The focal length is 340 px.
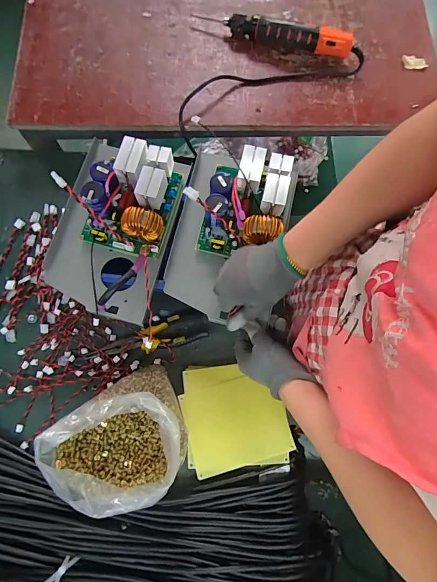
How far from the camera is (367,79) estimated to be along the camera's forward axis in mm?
645

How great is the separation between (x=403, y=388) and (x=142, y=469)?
35.9cm

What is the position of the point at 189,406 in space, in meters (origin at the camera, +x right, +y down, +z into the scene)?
(-0.045, 0.180, 0.531)

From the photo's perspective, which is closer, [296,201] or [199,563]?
[199,563]

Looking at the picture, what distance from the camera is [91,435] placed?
0.460m

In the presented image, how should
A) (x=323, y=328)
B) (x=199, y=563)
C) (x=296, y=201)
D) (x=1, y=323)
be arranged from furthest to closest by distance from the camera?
(x=296, y=201) > (x=1, y=323) > (x=199, y=563) > (x=323, y=328)

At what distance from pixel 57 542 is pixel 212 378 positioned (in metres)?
0.315

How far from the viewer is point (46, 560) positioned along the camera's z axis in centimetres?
48.4

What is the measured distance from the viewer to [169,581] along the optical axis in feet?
1.544

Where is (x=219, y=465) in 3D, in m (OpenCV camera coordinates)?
(0.002, 0.260, 0.508)

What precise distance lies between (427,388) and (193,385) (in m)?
0.394

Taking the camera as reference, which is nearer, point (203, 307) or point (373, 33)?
point (203, 307)

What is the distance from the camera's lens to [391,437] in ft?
0.697

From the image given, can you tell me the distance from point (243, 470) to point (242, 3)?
0.870 m

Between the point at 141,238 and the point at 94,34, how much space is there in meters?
0.446

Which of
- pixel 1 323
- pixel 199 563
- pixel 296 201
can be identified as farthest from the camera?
pixel 296 201

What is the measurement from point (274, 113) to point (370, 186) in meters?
0.349

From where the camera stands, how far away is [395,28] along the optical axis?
2.225ft

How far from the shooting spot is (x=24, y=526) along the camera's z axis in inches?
19.04

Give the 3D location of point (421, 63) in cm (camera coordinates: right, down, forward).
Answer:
(38.9, -43.6, 65.1)

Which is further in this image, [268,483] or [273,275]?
[268,483]

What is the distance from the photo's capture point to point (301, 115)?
2.037 ft

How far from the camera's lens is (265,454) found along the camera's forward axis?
517 millimetres
